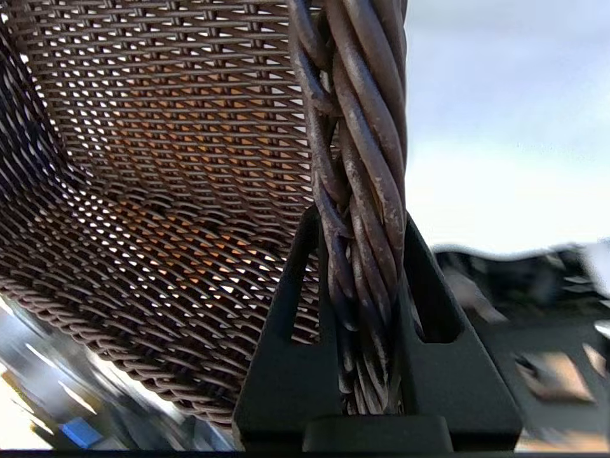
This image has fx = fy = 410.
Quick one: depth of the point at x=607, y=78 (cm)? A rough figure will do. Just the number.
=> 28
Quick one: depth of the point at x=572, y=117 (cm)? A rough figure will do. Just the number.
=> 30
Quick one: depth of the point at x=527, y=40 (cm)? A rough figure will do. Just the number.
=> 30
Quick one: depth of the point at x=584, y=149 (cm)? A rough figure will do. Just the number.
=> 31
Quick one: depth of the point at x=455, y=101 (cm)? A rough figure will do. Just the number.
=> 34
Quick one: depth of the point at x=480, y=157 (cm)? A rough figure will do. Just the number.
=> 36
